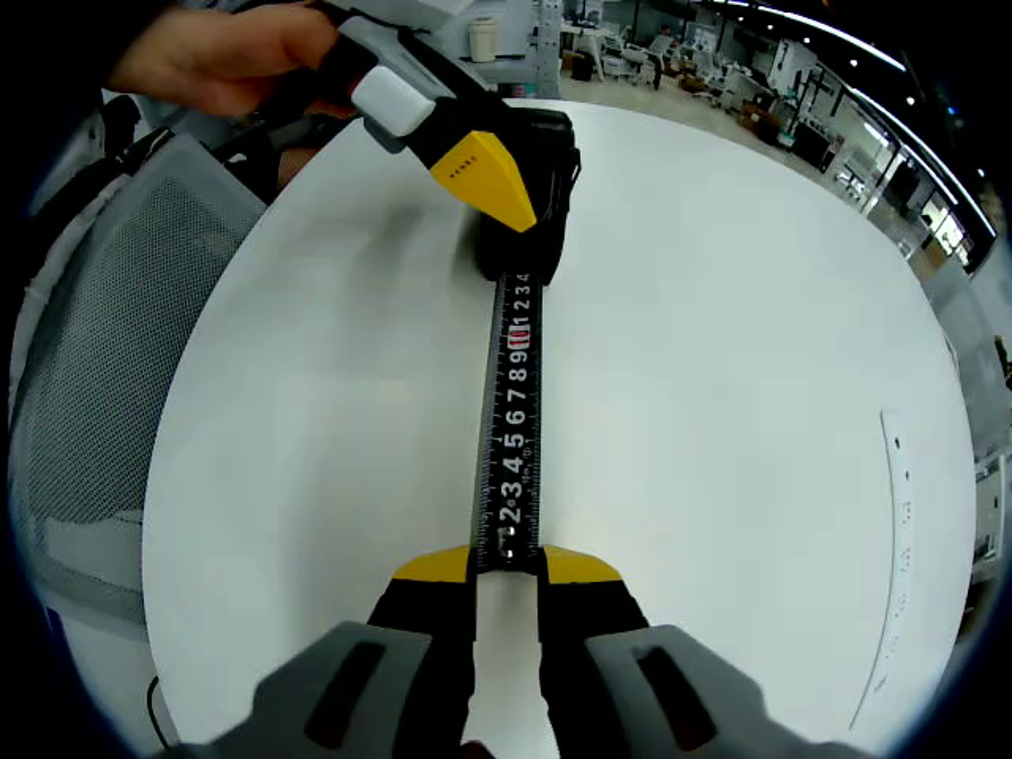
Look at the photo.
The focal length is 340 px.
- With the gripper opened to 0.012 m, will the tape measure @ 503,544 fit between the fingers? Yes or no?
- No.
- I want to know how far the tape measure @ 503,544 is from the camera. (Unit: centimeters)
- The camera is separated from the tape measure @ 503,544 by 11.3 cm.
